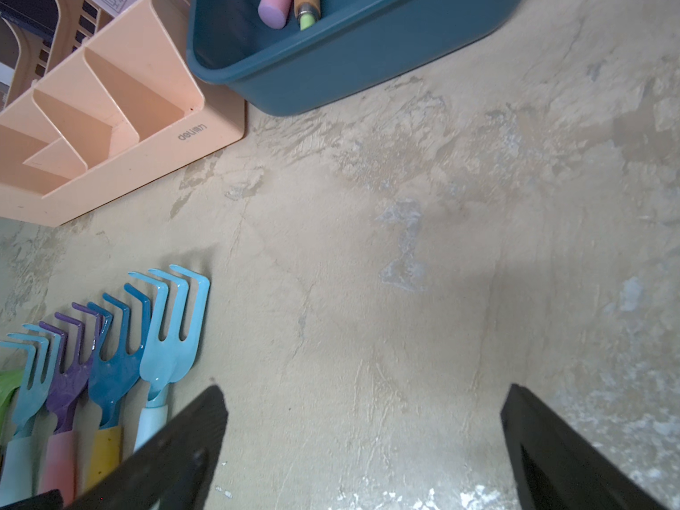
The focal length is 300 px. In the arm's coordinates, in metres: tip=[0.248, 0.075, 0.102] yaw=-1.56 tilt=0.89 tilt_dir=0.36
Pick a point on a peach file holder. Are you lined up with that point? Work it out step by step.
Peach file holder: pixel (146, 132)
Going straight down, the gripper lands at: (427, 389)
Error right in the picture ~ -0.238 m
Error up in the picture ~ 0.198 m
Picture right, in the arm's axes = (cos(yaw), sin(yaw)) = (cos(-1.56), sin(-1.56)) = (0.011, -1.000)
Picture up, in the arm's axes = (-sin(yaw), cos(yaw)) = (1.000, 0.011)
Move = error right * picture right + error up * picture up = -0.238 * (0.011, -1.000) + 0.198 * (1.000, 0.011) = (0.195, 0.240) m
Target = tip + move = (0.248, 0.075) + (0.195, 0.240) = (0.443, 0.315) m
Length of the move = sqrt(0.195**2 + 0.240**2) = 0.309 m
Lined up (within 0.02 m)? 0.309 >= 0.02, so no
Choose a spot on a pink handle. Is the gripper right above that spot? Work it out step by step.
Pink handle: pixel (60, 453)
Going straight down, the gripper lands at: (427, 389)
Error right in the picture ~ -0.335 m
Error up in the picture ~ -0.061 m
Picture right, in the arm's axes = (cos(yaw), sin(yaw)) = (cos(-1.56), sin(-1.56)) = (0.011, -1.000)
Picture up, in the arm's axes = (-sin(yaw), cos(yaw)) = (1.000, 0.011)
Move = error right * picture right + error up * picture up = -0.335 * (0.011, -1.000) + (-0.061) * (1.000, 0.011) = (-0.065, 0.334) m
Target = tip + move = (0.248, 0.075) + (-0.065, 0.334) = (0.183, 0.409) m
Length of the move = sqrt((-0.065)**2 + 0.334**2) = 0.340 m
Lined up (within 0.02 m)? 0.340 >= 0.02, so no
